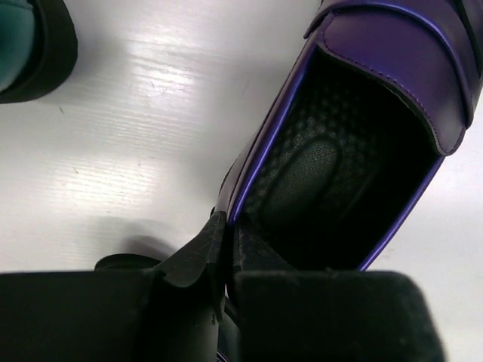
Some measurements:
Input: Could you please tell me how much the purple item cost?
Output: I'm sorry, but the photo doesn't show what it cost.
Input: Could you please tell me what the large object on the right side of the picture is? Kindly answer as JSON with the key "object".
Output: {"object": "shoe"}
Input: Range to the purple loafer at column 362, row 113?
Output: Roughly 18.1 cm.
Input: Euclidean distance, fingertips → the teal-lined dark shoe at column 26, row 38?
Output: Roughly 12.3 cm.
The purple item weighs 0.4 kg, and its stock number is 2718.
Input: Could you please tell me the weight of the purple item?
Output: It weighs 0.4 kg.
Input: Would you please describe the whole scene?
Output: A purple shoe with a dark, textured insole lies on a pale, slightly shiny surface. Part of a dark item with a teal inside shows in the upper left corner. Black gripper fingers reach in from the bottom and meet at the edge of the purple shoe.
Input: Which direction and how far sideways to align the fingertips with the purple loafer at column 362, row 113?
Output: Right 7.9 cm.
